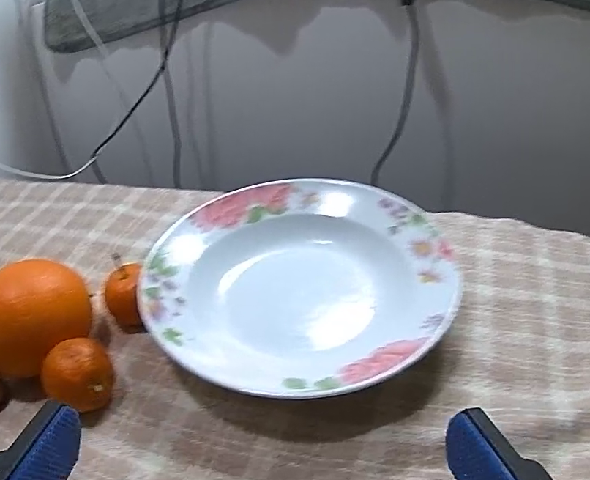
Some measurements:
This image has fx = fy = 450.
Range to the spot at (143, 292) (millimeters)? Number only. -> 233
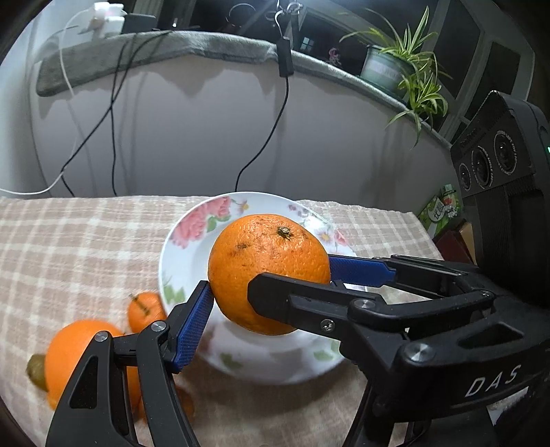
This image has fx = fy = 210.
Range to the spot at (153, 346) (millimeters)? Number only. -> 59
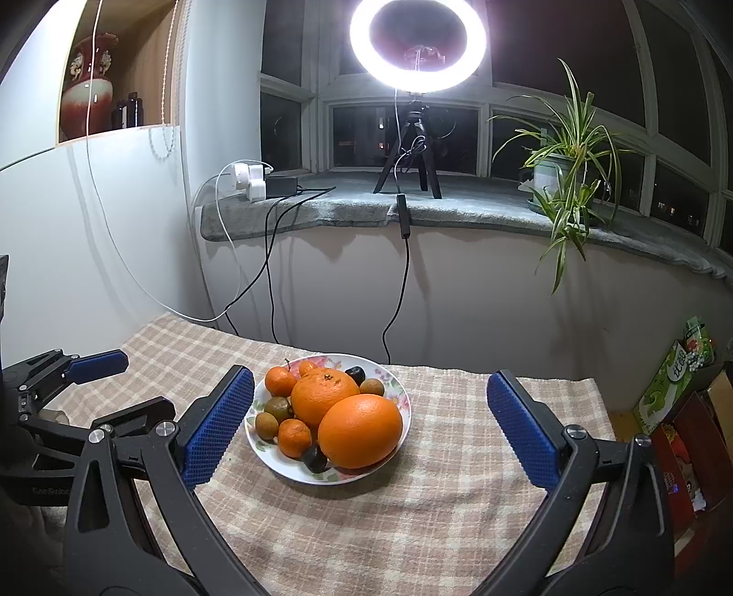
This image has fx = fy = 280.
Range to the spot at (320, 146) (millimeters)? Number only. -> 1103
